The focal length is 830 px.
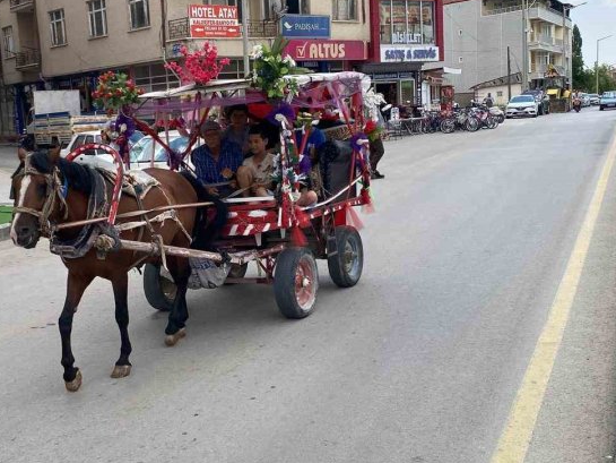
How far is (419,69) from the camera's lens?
4910cm

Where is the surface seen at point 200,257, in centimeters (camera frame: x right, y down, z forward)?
(-92, 22, 708)

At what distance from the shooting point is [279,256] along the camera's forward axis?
7692 mm

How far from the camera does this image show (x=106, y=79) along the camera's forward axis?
7575 millimetres

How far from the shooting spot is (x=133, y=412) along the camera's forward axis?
5570 millimetres

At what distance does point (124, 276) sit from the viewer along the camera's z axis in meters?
6.27

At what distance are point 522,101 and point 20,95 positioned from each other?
32.3 metres

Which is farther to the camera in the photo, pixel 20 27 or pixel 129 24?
pixel 20 27

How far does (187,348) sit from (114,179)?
167 centimetres

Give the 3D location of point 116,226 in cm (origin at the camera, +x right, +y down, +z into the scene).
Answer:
(-140, -3, 601)

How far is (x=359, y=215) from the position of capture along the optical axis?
14.0 m

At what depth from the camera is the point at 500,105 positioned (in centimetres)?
7500

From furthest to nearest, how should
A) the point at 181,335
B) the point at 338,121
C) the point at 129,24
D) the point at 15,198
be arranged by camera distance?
the point at 129,24, the point at 338,121, the point at 181,335, the point at 15,198

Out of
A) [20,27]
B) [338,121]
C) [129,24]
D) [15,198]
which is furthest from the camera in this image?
[20,27]

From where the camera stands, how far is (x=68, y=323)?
19.4 feet

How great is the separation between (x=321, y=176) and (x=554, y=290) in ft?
8.70

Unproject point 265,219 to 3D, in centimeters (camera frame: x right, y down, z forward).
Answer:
(-39, -11, 755)

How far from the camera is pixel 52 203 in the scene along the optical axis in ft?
18.1

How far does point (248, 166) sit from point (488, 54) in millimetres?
77521

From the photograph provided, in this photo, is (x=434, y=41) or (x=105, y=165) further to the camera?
(x=434, y=41)

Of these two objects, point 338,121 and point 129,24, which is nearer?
point 338,121

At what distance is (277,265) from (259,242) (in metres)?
0.33

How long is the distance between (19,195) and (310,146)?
151 inches
